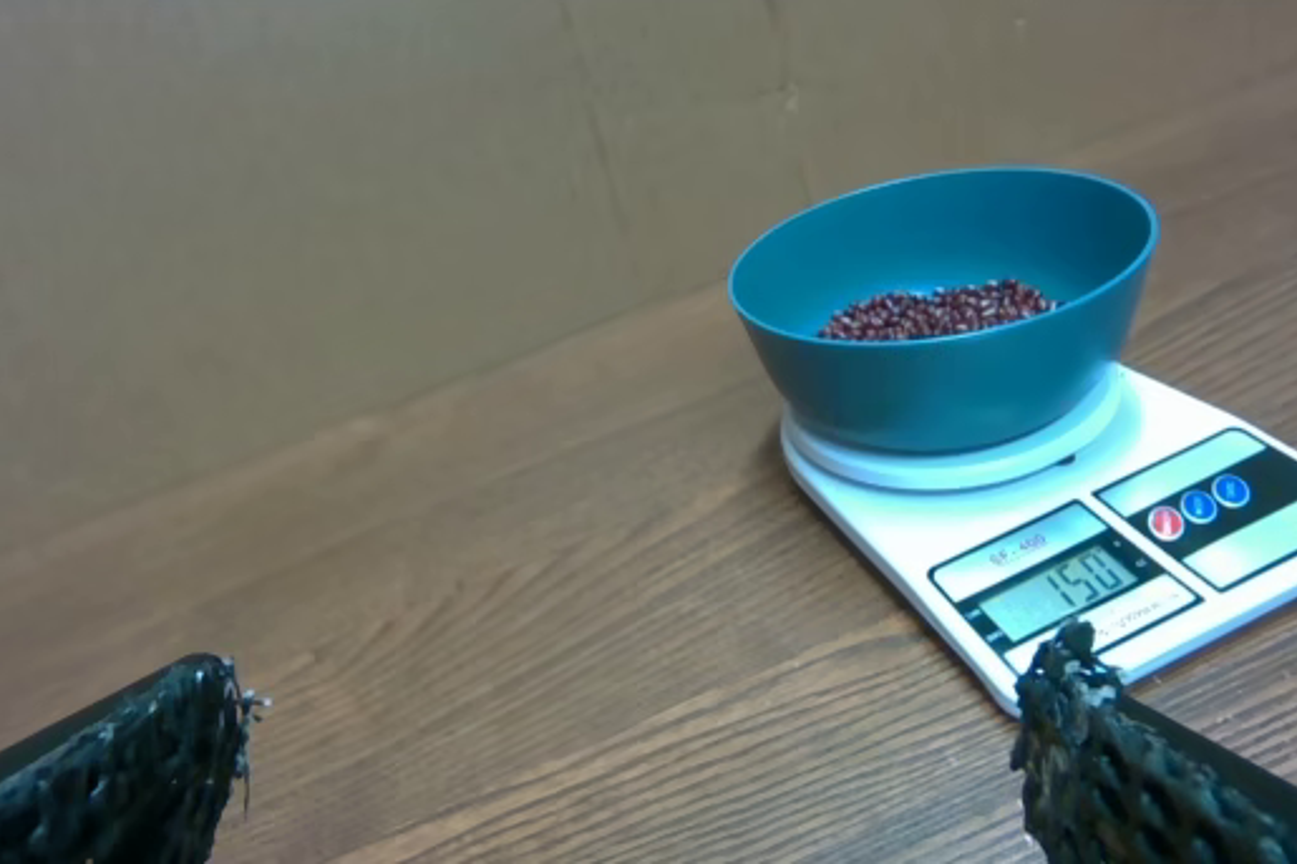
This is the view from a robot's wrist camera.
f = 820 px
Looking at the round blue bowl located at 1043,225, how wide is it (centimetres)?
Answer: 13.7
